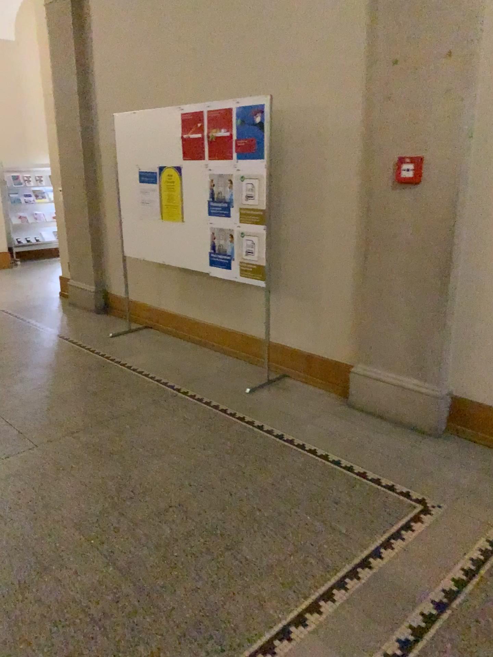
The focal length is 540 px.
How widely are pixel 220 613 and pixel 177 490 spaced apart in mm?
786

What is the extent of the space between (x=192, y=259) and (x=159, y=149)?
0.94m

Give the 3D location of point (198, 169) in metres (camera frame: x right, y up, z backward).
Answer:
(-0.35, 1.12, -4.03)

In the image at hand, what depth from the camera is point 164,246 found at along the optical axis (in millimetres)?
4480

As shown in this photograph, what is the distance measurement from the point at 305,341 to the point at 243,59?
205 centimetres

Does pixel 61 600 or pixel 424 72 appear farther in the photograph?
pixel 424 72

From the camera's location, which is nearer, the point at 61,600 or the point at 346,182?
the point at 61,600

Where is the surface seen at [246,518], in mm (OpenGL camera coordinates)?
(5, -879, -2426)

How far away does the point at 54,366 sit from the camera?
423cm

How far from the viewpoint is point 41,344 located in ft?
15.7

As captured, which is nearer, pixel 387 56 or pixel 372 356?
pixel 387 56

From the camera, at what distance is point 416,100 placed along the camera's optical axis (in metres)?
2.88

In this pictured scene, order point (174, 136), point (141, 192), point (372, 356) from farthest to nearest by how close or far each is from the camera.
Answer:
point (141, 192), point (174, 136), point (372, 356)

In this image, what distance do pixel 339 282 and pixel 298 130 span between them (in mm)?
1046

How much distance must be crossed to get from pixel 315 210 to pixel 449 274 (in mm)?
1042

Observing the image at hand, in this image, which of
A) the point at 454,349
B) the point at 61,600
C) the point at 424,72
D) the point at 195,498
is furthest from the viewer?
the point at 454,349

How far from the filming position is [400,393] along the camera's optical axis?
325 cm

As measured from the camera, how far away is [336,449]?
301cm

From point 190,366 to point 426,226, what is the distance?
2087mm

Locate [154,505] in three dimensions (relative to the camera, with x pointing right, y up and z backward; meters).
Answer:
(-0.42, -0.85, -2.51)

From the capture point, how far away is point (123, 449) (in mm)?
3012

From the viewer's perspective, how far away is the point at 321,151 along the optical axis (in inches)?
139

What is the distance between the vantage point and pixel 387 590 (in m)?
2.01
